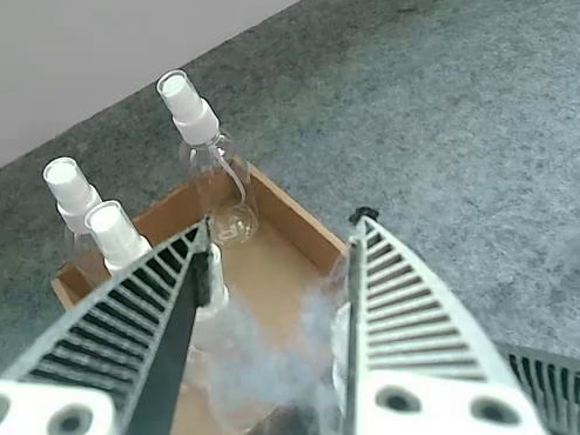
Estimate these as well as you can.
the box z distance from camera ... 14.4 inches
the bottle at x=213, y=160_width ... 1.4 inches
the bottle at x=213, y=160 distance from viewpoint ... 12.5 inches
